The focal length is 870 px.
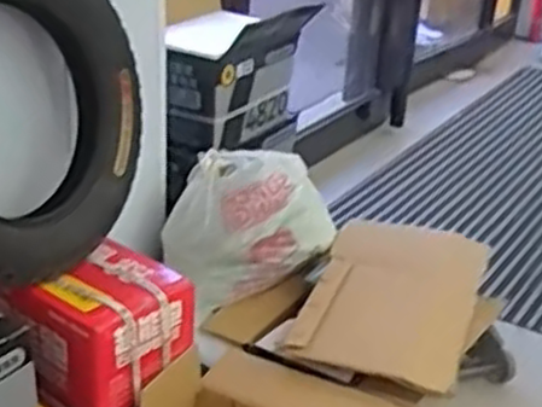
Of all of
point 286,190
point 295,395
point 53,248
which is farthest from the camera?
point 286,190

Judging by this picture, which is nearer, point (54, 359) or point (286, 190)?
point (54, 359)

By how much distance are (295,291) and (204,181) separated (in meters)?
0.263

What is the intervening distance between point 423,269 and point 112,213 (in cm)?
56.4

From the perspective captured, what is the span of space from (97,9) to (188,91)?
0.452m

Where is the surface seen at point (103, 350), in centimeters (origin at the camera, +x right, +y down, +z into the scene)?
(-22.5, 19.7, 114.4)

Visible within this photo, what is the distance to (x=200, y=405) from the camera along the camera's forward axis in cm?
132.6

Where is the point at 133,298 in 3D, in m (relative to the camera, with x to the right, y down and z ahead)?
(-0.193, 0.133, 1.202)

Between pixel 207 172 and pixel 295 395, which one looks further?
pixel 207 172

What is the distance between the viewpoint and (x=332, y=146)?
2.846 m

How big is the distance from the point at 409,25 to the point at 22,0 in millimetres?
1910

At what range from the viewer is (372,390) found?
1389mm

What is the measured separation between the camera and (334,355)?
138.0 cm

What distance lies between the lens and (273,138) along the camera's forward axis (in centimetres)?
190.0

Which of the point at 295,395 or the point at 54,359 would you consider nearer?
the point at 54,359

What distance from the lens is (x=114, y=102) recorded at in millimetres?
1290

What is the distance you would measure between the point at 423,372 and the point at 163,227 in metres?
0.526

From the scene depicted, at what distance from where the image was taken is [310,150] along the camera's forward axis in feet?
9.127

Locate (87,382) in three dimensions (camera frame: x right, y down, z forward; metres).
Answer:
(-0.250, 0.243, 1.158)

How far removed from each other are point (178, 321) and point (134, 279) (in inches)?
3.46

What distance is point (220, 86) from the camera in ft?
5.567

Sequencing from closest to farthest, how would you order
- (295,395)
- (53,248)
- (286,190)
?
1. (53,248)
2. (295,395)
3. (286,190)

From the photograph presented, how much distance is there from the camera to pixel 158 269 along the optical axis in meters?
1.286
